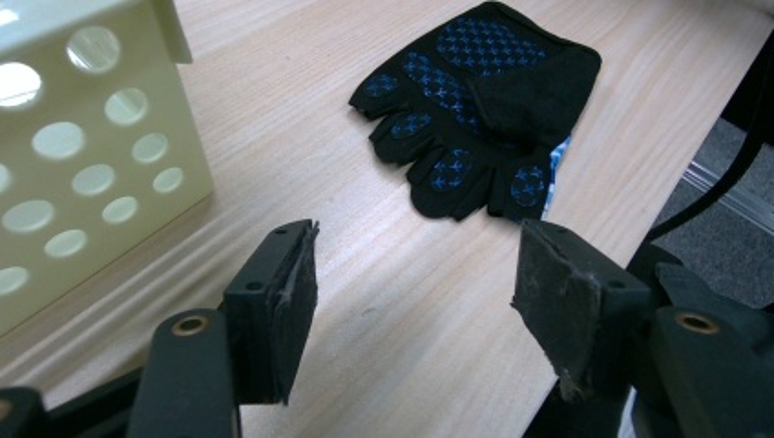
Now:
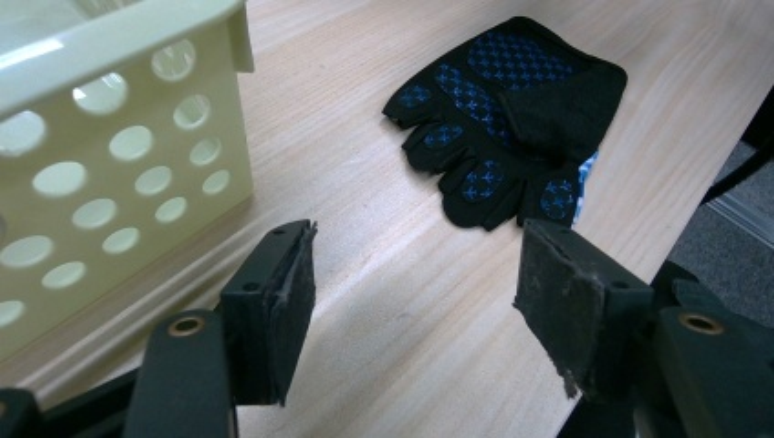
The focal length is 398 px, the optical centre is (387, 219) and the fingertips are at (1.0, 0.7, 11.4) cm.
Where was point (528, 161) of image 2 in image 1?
[498, 148]
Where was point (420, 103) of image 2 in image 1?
[387, 92]
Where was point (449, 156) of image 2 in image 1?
[417, 146]
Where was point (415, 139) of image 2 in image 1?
[382, 130]
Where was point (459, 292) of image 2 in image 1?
[427, 285]
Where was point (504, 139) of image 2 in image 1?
[474, 127]
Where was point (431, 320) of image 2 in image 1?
[398, 314]
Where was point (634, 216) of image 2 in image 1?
[609, 201]
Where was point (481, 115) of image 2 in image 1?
[450, 103]
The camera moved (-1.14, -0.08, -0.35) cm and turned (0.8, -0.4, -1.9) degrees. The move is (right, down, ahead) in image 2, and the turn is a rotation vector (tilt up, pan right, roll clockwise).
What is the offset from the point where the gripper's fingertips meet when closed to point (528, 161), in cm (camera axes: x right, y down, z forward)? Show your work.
Match in image 1: (498, 148)
Lens distortion: small
With the camera's turn undone = (498, 148) rotated by (-0.8, 0.4, 1.9) degrees = (503, 157)
Disparity in x = 503 - 528 = -25 px
Pixels from centre = 503 - 387 = 116 px
Depth = (focal length * move right - pixels from centre * move ahead) / disparity = (398 * (-1.14) - 116 * (-0.35)) / (-25) = (-453.72 - (-40.6)) / (-25) = -413.12 / (-25) = 16.5 cm
Right of the camera = (x - centre x) * depth / focal length = (528 - 387) * 16.5 / 398 = 5.8 cm
Down from the camera = (y - centre y) * depth / focal length = (161 - 219) * 16.5 / 398 = -2.4 cm
From the fingertips = (right, down, depth) - fingertips = (5.8, -2.4, 16.5) - (1.0, 0.7, 11.4) = (4.8, -3.1, 5.1) cm
Is that point where the fingertips would close? no
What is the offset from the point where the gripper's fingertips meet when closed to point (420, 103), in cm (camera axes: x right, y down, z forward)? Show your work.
Match in image 1: (387, 92)
Lens distortion: small
With the camera's turn undone = (387, 92) rotated by (-0.8, 0.4, 1.9) degrees = (394, 98)
Disparity in x = 394 - 420 = -26 px
Pixels from centre = 394 - 387 = 7 px
Depth = (focal length * move right - pixels from centre * move ahead) / disparity = (398 * (-1.14) - 7 * (-0.35)) / (-26) = (-453.72 - (-2.45)) / (-26) = -451.27 / (-26) = 17.4 cm
Right of the camera = (x - centre x) * depth / focal length = (420 - 387) * 17.4 / 398 = 1.4 cm
Down from the camera = (y - centre y) * depth / focal length = (103 - 219) * 17.4 / 398 = -5.1 cm
From the fingertips = (right, down, depth) - fingertips = (1.4, -5.1, 17.4) - (1.0, 0.7, 11.4) = (0.4, -5.8, 6.0) cm
Is that point where the fingertips would close? no
